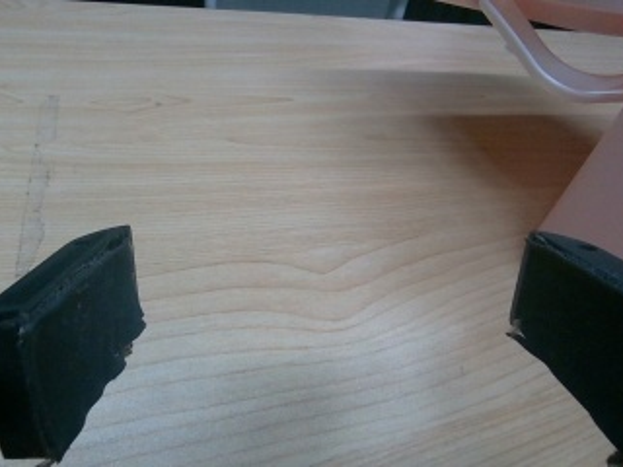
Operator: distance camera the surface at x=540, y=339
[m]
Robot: 0.089m
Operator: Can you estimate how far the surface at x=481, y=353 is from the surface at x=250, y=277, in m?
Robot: 0.104m
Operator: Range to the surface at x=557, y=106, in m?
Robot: 0.388m
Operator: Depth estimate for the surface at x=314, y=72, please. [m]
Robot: 0.348m
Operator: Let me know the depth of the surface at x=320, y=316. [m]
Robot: 0.179m
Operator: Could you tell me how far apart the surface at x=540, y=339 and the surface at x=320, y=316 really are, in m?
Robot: 0.100m
